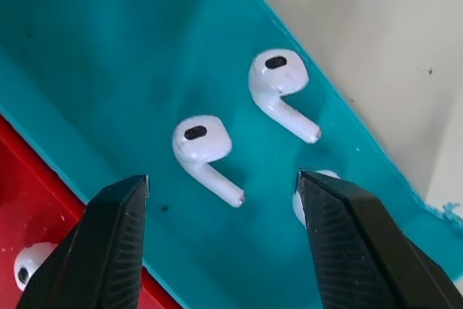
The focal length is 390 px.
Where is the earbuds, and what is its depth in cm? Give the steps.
Location: (202, 145)
Endpoints: (195, 117), (214, 193)
Apparent span = sqrt((214 - 195)^2 + (193 - 117)^2) = 78 px
Physical span ≈ 2.7 cm
Distance = focal length * physical span / apparent span = 390 * 2.7 / 78 = 13.5 cm
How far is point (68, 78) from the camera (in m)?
0.13
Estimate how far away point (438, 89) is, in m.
0.14
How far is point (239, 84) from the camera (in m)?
0.13
